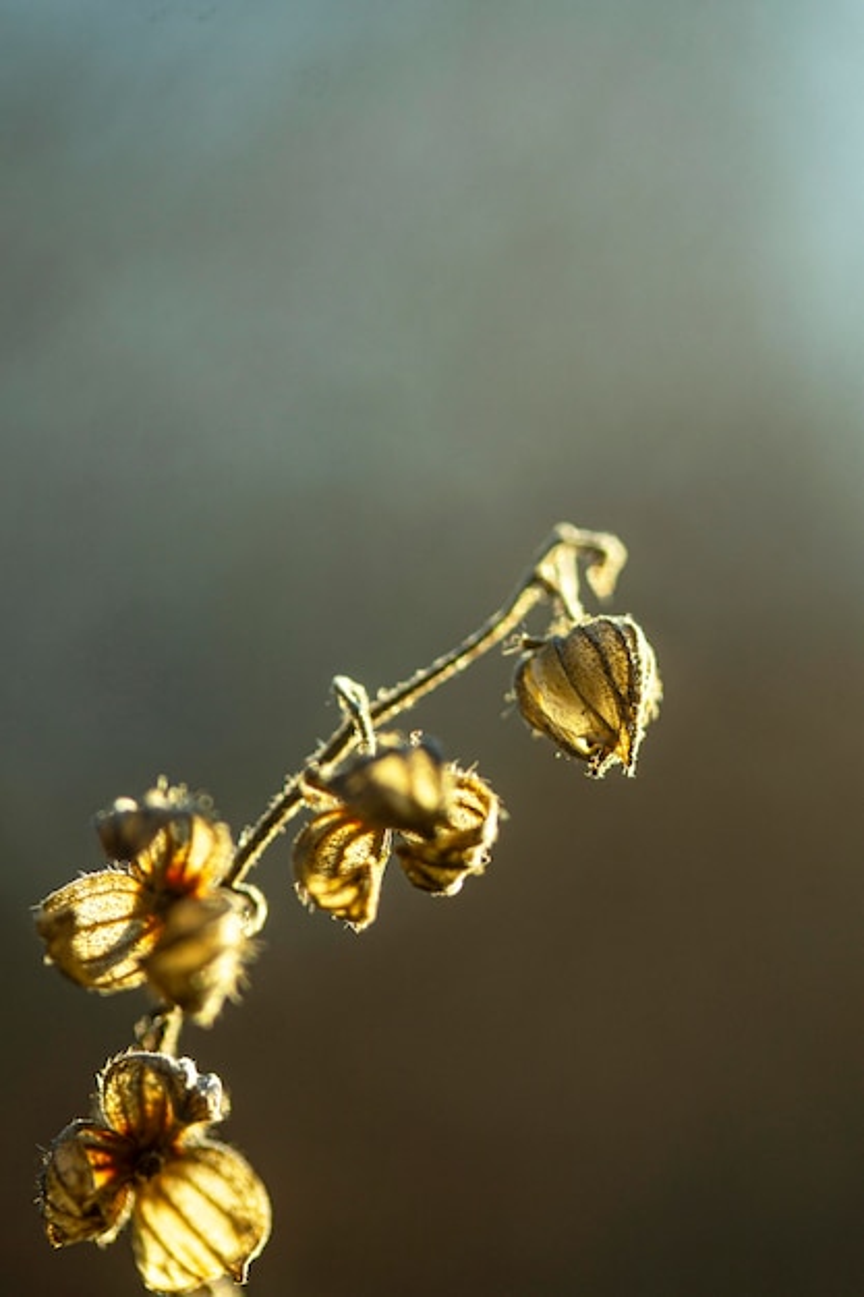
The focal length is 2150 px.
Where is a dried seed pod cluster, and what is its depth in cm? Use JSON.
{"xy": [340, 873], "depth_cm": 10.5}
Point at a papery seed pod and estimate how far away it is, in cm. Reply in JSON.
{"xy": [591, 690], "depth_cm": 11.8}
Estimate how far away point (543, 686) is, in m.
0.119
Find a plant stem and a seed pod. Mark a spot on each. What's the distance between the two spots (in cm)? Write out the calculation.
Plant stem: pixel (452, 664), depth ≈ 11.1 cm
Seed pod: pixel (156, 1177), depth ≈ 10.9 cm
Gap in the image plane ≈ 3.0 cm
Depth gap = 11.1 - 10.9 = 0.2 cm
Straight-line distance = sqrt(gap in the image plane^2 + depth gap^2) = sqrt(3.0^2 + 0.2^2) = 3.0 cm
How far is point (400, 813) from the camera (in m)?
0.101
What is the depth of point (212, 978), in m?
0.099
